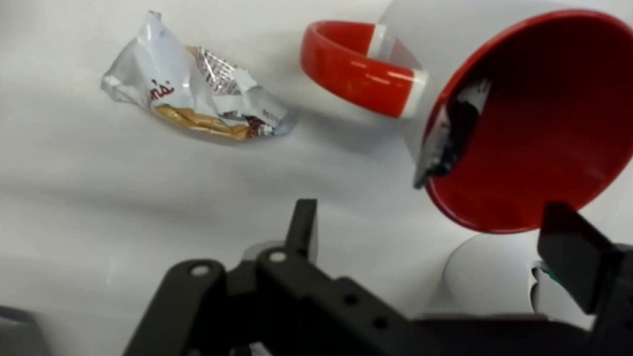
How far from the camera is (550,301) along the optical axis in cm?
26.9

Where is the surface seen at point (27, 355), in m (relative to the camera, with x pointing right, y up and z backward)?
(-0.187, -0.115, -0.300)

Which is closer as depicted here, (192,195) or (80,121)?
(80,121)

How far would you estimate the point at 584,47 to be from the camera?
157mm

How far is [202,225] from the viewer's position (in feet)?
0.958

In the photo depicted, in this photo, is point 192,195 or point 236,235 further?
point 236,235

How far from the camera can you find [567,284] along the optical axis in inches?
5.40

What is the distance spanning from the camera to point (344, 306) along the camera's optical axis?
0.090m

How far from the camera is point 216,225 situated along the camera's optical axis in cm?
29.4

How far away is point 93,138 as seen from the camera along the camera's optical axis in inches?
9.89

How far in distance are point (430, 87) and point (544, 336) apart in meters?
0.087

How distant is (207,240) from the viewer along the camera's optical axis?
0.982 feet

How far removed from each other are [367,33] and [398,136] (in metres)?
0.079

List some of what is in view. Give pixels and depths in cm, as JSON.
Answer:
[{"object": "marker", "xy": [462, 126], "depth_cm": 15.5}]

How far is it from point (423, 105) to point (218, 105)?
0.379 ft

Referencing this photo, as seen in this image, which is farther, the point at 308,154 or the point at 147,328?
the point at 308,154

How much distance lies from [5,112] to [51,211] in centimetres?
6.4

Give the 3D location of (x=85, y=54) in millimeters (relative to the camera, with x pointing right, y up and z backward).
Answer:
(-115, 62, -227)
